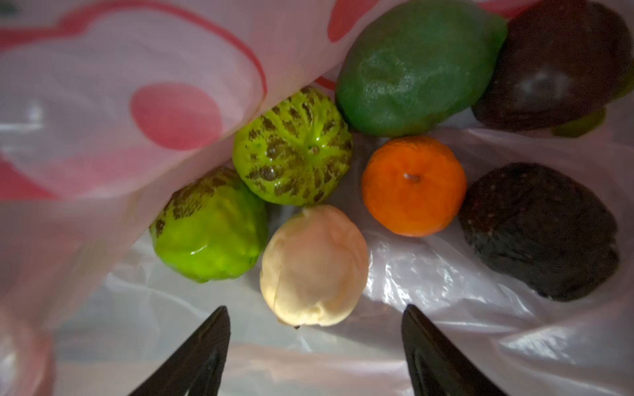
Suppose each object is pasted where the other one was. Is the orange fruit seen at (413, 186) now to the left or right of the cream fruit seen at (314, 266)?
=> Left
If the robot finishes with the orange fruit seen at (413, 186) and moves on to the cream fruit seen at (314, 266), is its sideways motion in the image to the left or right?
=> Left
